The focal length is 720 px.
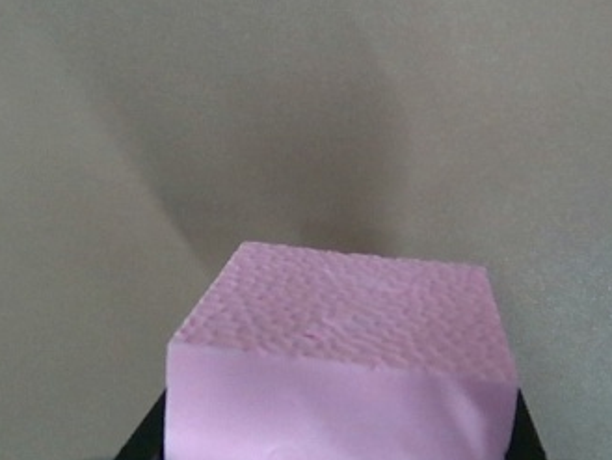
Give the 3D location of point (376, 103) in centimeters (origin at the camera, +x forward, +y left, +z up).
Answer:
(22.5, -2.3, 4.0)

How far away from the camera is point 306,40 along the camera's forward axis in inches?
8.76

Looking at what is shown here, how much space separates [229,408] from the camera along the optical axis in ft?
0.424

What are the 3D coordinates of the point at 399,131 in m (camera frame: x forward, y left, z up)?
(0.227, -0.030, 0.032)

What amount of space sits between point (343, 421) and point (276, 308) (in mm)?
29

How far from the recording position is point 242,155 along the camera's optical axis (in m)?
0.237

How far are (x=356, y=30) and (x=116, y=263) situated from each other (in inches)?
4.49

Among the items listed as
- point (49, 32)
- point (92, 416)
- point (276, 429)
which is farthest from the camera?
point (92, 416)

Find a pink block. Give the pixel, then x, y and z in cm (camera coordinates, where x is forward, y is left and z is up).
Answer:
(337,453), at (12.9, -0.6, -3.9)

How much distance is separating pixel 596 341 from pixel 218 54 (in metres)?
0.157

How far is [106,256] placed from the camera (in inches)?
10.08

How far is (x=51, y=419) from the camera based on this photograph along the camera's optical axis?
28.0cm

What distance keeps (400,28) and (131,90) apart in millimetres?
89

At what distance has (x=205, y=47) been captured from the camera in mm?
228

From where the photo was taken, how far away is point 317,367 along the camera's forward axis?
0.126 m

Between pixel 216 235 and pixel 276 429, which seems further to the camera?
pixel 216 235

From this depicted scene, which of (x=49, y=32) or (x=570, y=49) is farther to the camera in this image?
(x=49, y=32)

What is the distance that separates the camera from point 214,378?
128 millimetres
